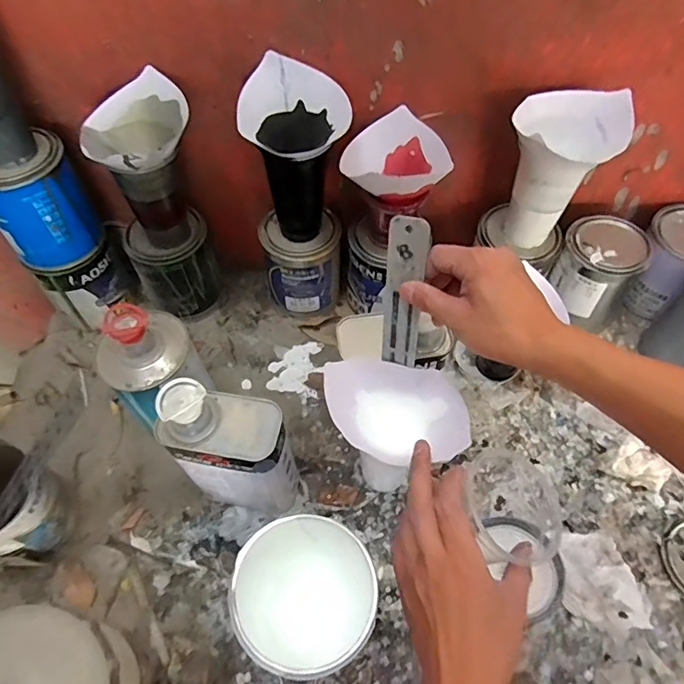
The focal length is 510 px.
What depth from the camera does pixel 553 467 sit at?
62.6cm

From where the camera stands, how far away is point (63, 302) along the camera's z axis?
0.694 meters

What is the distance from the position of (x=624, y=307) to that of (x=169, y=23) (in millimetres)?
697

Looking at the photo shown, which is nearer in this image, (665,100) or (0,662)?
(0,662)

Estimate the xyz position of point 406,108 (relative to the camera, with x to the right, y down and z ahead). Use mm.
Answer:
(73, -266, 582)

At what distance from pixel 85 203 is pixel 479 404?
554 millimetres

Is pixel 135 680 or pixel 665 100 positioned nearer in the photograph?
pixel 135 680

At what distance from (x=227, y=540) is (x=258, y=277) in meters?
0.387

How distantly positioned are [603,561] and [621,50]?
21.50 inches

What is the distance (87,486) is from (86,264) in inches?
11.03

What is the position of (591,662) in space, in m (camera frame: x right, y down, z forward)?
(0.251, 0.322, 0.516)

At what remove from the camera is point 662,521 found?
58.9 centimetres

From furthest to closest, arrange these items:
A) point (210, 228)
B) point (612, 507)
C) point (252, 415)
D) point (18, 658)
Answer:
point (210, 228) > point (612, 507) > point (252, 415) > point (18, 658)

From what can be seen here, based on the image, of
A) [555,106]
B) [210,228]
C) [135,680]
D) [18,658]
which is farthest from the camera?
[210,228]

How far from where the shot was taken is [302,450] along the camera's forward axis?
0.644 metres

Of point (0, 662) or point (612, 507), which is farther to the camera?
point (612, 507)

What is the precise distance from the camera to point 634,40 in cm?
53.5

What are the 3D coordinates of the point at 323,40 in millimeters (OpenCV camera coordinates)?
(-19, -309, 525)

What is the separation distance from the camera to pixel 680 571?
558 millimetres

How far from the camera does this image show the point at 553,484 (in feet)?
2.016

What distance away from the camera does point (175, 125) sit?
21.95 inches

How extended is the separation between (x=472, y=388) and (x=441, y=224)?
0.229 meters

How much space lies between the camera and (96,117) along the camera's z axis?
548 millimetres
